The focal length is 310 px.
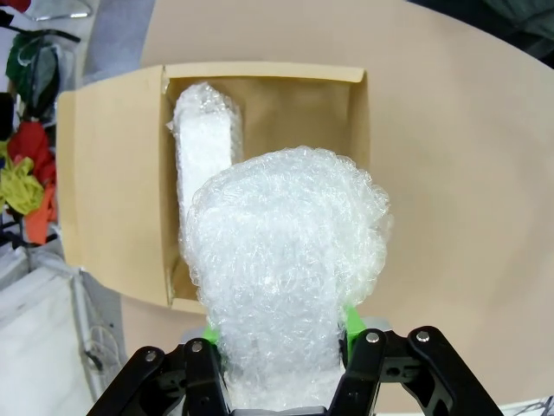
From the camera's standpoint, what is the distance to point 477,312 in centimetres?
38.6

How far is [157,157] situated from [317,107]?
18.0 centimetres

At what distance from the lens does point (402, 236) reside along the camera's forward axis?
0.367 meters

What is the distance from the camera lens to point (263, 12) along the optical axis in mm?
317

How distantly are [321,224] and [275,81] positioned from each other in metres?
0.273

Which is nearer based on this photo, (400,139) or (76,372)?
(400,139)

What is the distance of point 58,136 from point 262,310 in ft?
1.243

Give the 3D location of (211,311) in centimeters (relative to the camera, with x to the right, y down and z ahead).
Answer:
(-2.5, 3.6, 10.9)

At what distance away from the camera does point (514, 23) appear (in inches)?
14.57

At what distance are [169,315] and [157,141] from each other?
259mm

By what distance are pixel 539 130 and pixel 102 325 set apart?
1.906 meters

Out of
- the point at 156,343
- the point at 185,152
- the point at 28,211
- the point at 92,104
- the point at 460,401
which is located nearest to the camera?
the point at 460,401

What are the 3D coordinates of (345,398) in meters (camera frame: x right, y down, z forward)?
(0.019, 0.052, 0.077)

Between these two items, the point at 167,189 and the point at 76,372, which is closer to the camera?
the point at 167,189

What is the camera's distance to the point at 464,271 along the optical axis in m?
0.373

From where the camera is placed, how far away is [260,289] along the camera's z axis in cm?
10.4

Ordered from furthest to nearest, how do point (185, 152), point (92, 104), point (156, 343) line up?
point (156, 343) → point (92, 104) → point (185, 152)

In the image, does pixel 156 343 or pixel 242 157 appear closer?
pixel 242 157

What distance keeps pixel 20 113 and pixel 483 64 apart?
1.713 meters

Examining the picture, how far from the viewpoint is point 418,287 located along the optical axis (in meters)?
0.381

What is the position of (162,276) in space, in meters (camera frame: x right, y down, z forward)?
(-0.120, 0.064, 0.302)

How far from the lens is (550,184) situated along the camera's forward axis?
335mm

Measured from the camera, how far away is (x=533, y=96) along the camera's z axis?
0.311m
